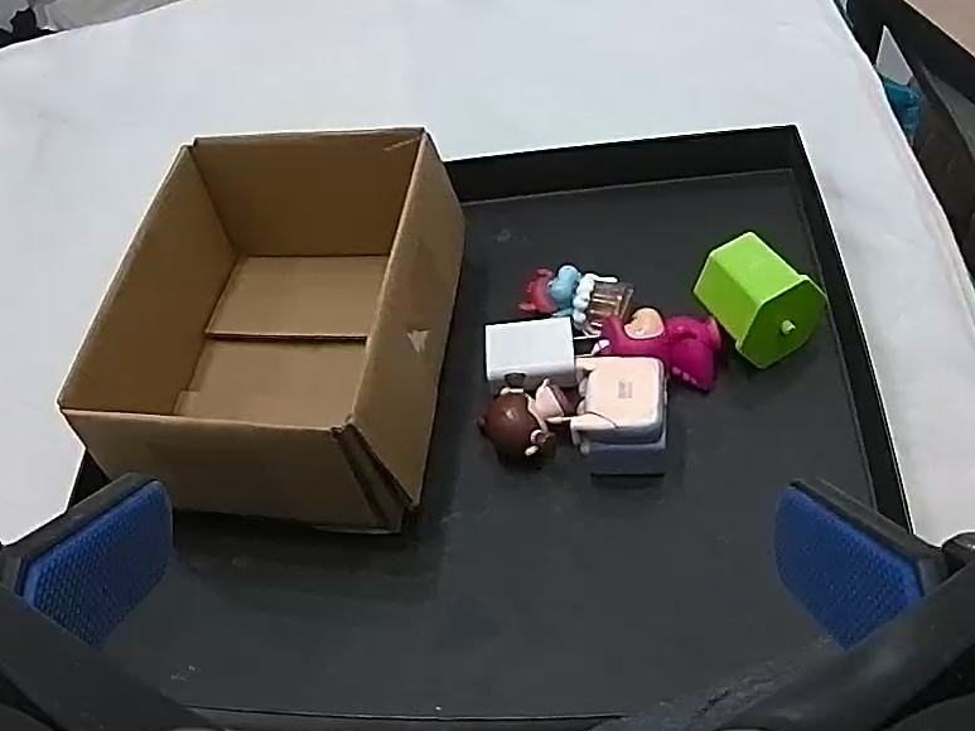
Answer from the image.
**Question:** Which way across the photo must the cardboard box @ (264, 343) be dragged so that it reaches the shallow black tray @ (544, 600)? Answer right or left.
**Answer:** right

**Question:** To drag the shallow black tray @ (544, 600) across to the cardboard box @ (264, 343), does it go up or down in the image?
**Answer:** up

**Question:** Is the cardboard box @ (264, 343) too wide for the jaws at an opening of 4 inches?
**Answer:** yes

